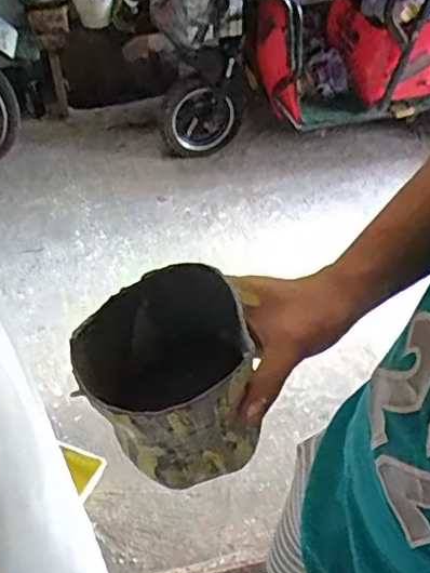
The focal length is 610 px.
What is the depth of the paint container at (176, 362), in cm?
34.4
